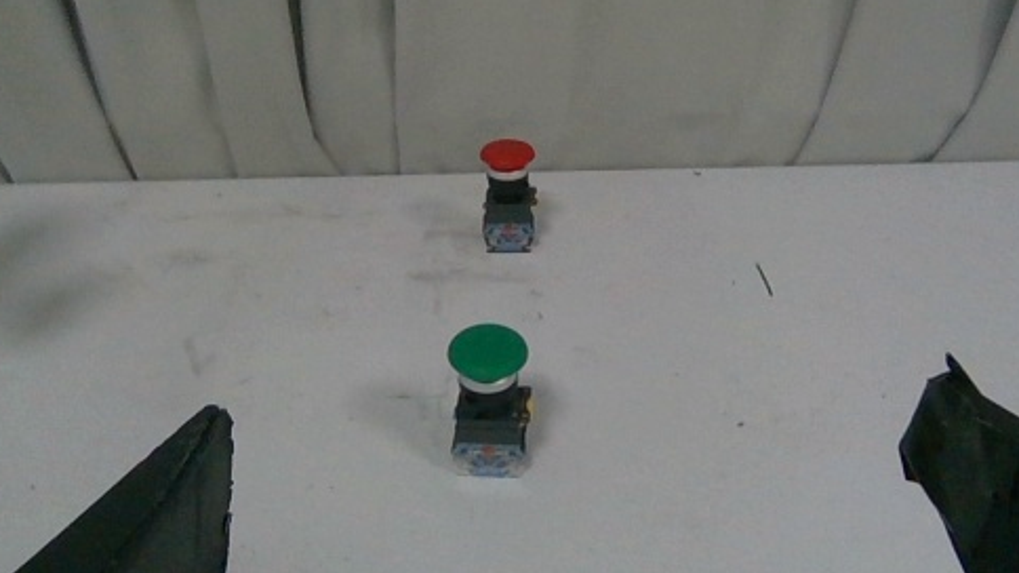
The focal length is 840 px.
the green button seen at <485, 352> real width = 3.7 cm
